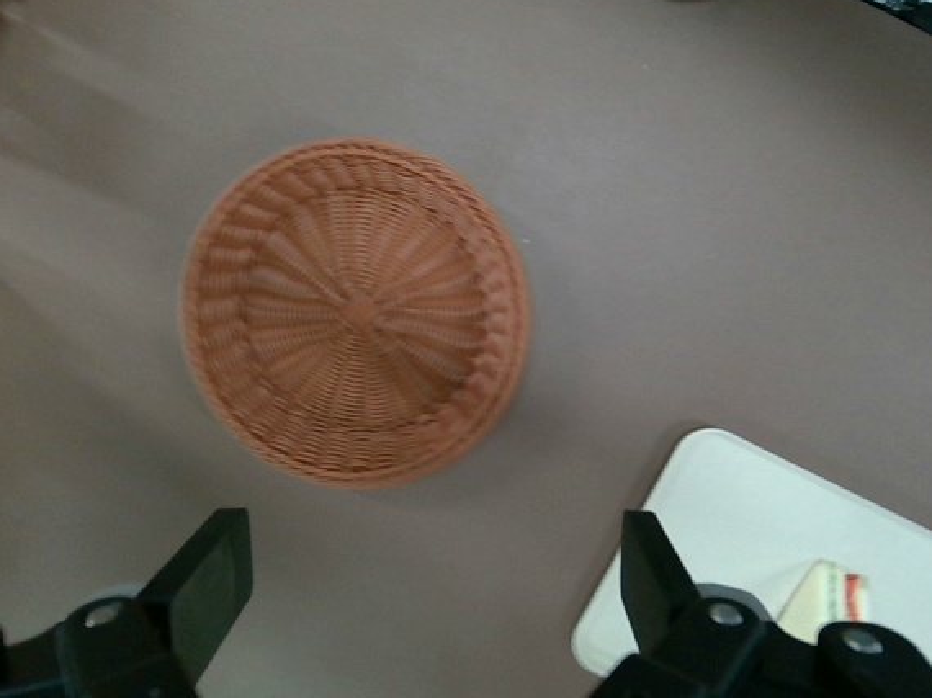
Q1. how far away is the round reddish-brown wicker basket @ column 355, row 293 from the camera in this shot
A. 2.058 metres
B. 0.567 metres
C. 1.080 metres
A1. B. 0.567 metres

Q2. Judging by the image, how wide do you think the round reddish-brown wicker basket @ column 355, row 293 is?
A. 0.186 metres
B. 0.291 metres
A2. B. 0.291 metres

